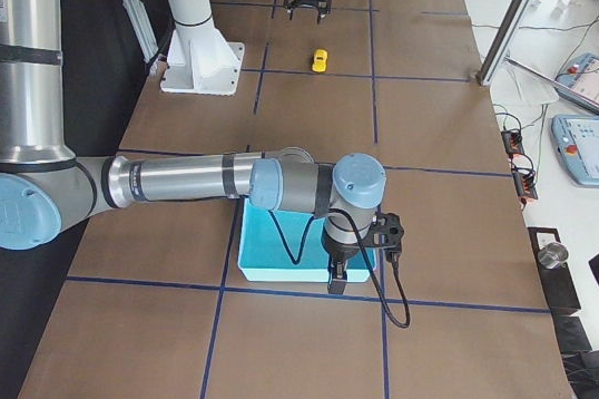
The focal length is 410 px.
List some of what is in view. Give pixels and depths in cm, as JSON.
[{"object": "yellow beetle toy car", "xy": [320, 61], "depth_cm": 147.0}, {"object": "turquoise plastic bin", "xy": [275, 246], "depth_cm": 107.3}, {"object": "small metal cup", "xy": [552, 254], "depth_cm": 108.7}]
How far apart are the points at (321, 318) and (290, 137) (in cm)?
56.6
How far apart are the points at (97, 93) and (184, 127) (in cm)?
29.5
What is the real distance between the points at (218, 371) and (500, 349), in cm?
64.2
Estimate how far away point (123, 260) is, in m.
1.07
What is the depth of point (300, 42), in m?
1.58
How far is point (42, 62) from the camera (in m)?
0.56
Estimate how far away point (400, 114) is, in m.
1.36
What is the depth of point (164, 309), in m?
0.99
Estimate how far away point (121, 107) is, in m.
1.50
